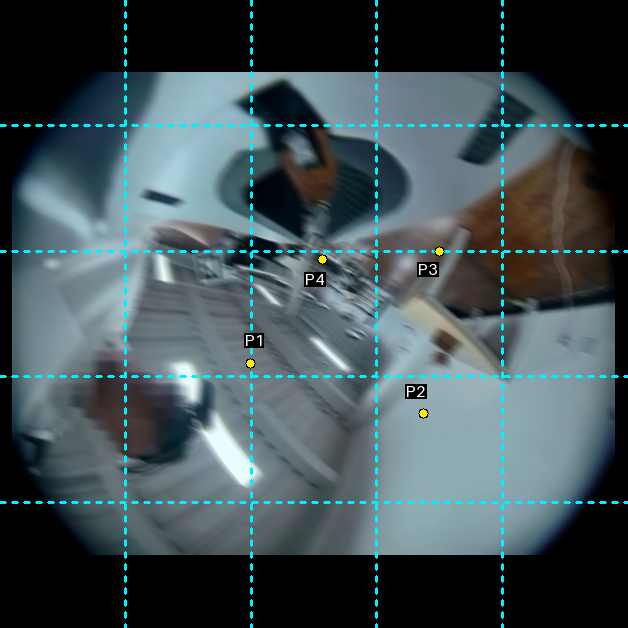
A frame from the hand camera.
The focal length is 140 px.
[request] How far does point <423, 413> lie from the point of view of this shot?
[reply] 1.12 meters
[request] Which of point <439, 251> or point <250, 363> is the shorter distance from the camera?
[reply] point <439, 251>
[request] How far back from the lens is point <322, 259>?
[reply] 1.89 meters
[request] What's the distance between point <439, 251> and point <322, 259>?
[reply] 1.41 meters
